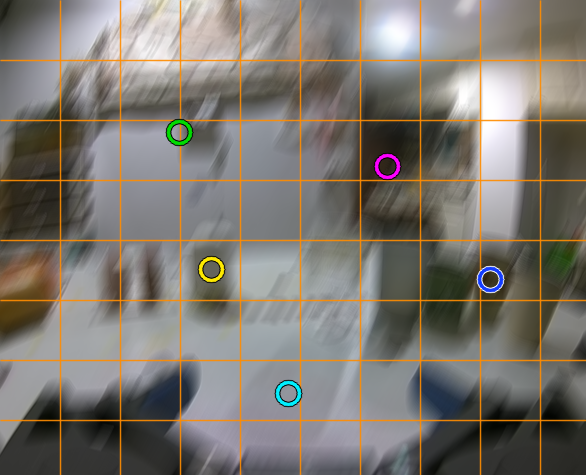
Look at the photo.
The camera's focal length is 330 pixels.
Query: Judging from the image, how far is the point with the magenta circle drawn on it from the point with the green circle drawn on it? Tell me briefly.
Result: Estimated: 285.5 centimeters.
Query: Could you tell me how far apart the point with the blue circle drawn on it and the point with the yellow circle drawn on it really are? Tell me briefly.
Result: Roughly 40.0 centimeters.
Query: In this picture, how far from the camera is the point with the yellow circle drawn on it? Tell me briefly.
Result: The point with the yellow circle drawn on it sits about 43.3 centimeters away.
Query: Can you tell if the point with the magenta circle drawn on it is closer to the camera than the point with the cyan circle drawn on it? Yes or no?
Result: no
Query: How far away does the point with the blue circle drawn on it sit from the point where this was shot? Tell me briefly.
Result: Approximately 42.1 centimeters.
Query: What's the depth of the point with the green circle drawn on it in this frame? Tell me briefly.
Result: It's about 122.0 centimeters away.
